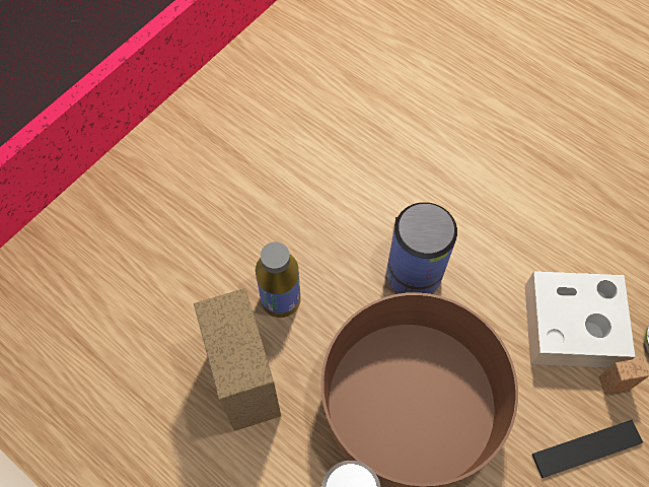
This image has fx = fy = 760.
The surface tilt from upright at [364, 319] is 4 deg.
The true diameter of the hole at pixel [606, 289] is 2.3 cm.
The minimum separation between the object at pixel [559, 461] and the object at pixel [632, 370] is 3.3 cm.
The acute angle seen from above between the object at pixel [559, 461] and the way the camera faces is 72 deg.
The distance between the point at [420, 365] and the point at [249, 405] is 20.8 cm.
